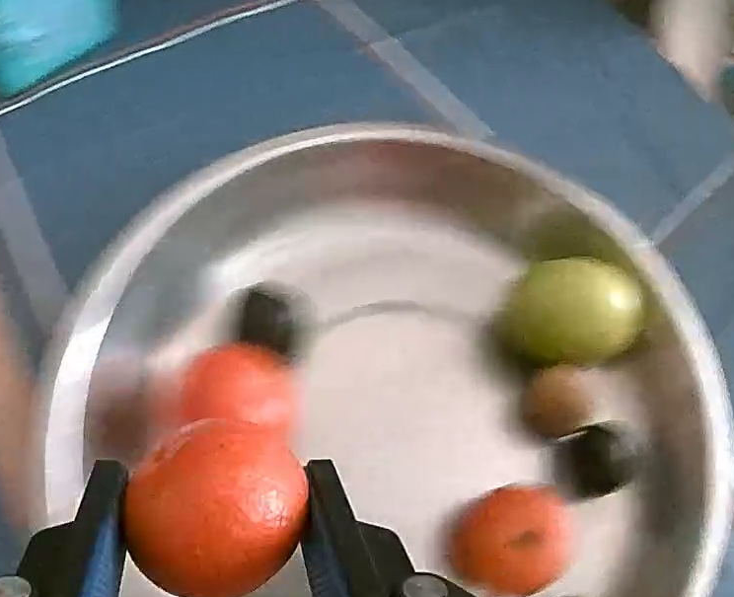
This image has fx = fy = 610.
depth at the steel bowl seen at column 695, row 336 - 0.209 m
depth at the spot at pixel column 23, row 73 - 0.250 m
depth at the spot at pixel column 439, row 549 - 0.195 m
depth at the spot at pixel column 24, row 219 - 0.219 m
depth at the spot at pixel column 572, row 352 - 0.210 m
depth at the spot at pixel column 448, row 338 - 0.230 m
